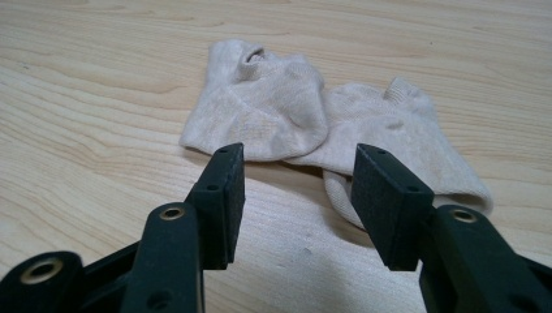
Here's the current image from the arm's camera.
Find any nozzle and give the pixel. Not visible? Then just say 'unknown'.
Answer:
unknown
